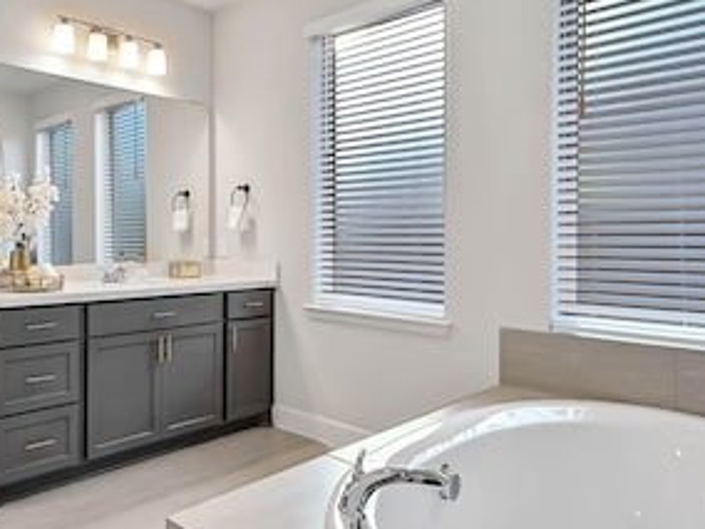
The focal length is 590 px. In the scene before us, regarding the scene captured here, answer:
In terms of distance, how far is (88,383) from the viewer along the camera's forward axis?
2.34m

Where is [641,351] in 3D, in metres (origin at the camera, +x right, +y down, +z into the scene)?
(0.90, 0.29, 2.37)

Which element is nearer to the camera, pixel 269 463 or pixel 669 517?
pixel 669 517

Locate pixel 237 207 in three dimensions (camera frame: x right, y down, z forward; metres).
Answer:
(-0.70, -0.33, 3.39)

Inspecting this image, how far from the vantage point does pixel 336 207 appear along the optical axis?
3149 mm

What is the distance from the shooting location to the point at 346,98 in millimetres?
3091

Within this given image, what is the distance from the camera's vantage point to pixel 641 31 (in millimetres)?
2384

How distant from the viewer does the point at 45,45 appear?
2614mm

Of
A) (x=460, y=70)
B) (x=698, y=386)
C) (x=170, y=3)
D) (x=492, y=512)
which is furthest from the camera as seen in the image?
(x=170, y=3)

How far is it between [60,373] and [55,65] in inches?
60.9

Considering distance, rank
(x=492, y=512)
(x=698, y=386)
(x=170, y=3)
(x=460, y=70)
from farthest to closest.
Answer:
1. (x=170, y=3)
2. (x=460, y=70)
3. (x=698, y=386)
4. (x=492, y=512)

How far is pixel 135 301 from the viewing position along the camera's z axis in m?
2.54

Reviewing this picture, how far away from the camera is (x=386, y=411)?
2.95m

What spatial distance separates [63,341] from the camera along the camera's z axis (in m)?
2.24

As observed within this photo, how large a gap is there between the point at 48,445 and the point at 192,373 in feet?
2.65

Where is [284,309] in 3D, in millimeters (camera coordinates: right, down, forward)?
(-416, 245, 3291)

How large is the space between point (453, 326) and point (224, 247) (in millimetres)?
1432

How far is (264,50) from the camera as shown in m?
3.31

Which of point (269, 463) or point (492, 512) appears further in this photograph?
point (269, 463)

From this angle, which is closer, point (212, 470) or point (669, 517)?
point (669, 517)

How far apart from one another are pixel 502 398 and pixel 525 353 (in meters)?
0.29

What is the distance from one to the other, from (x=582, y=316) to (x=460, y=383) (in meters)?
0.53

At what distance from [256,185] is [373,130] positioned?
743mm
